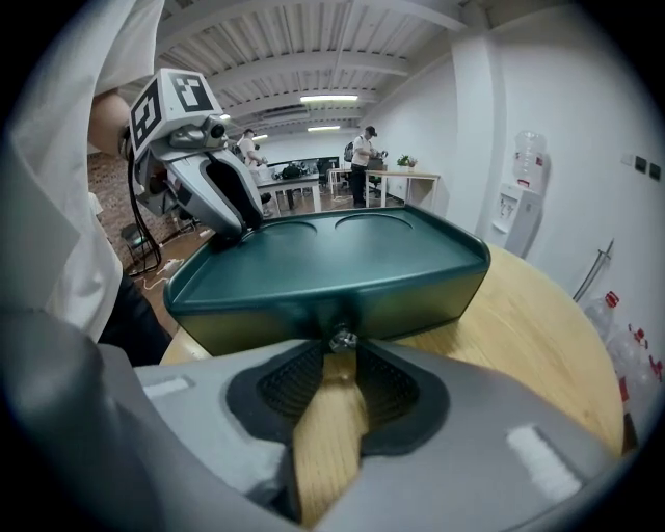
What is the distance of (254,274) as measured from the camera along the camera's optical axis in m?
0.10

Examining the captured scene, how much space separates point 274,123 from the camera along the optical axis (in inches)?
153.90

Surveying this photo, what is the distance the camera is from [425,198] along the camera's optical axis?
231.2 centimetres

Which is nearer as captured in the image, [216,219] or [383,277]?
[383,277]

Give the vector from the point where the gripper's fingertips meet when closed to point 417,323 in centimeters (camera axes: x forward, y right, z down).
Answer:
(0.4, 6.9, -0.5)

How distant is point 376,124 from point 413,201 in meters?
2.48

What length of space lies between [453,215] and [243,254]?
82.90 inches

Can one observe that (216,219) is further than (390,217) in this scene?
No

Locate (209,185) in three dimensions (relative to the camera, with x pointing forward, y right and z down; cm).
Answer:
(11.9, -12.7, -7.6)

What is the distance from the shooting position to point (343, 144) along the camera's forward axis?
4.86 meters

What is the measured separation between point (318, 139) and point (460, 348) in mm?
6476

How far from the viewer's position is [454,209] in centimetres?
151.4

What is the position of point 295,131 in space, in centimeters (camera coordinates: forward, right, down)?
(447.4, -149.7, -465.5)

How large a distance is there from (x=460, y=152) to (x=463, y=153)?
0.05 m

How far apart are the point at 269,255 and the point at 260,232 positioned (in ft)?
0.20

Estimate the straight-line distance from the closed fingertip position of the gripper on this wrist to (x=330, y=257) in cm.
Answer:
5.7

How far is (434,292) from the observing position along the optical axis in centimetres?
9.1

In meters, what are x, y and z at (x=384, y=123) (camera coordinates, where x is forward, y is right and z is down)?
(2.791, 1.083, -3.204)

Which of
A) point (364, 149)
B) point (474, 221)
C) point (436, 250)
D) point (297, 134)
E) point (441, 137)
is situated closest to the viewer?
point (436, 250)

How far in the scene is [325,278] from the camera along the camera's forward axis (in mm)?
93

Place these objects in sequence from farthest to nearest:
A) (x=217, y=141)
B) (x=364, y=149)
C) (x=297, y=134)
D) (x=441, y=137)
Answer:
(x=297, y=134), (x=364, y=149), (x=441, y=137), (x=217, y=141)

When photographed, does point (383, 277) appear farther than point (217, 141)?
No

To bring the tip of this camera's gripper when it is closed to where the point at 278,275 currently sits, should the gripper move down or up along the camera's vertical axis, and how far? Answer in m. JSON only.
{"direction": "up", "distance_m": 0.044}

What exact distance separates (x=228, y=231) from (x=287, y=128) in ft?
21.55

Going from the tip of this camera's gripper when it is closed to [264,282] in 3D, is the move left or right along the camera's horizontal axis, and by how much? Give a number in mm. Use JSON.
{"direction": "left", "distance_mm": 40}

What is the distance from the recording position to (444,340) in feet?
0.38

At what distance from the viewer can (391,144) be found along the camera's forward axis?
112.76 inches
